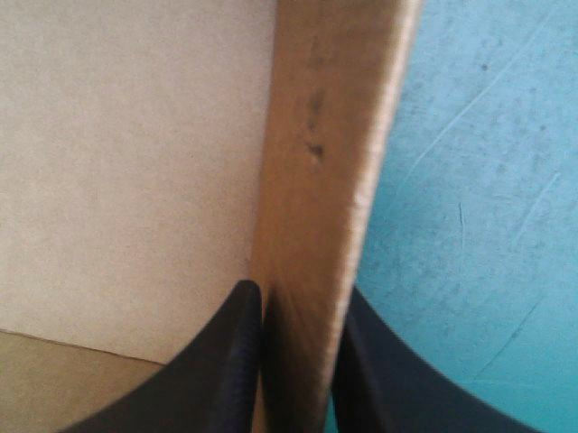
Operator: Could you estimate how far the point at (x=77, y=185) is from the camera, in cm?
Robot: The point at (x=77, y=185) is at a depth of 18.4 centimeters.
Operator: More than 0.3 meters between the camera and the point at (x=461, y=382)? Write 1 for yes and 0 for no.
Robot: 0
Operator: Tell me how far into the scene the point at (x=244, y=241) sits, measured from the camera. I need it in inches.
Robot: Measured from the camera, the point at (x=244, y=241) is 7.2 inches away.
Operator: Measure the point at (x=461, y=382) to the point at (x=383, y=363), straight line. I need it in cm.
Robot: The Euclidean distance from the point at (x=461, y=382) to the point at (x=383, y=363) measures 13.0 centimeters.
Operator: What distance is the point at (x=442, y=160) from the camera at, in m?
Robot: The distance between the lens and the point at (x=442, y=160) is 0.168 meters.
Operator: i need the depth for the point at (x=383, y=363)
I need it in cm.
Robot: The camera sees the point at (x=383, y=363) at a depth of 7.9 centimeters.
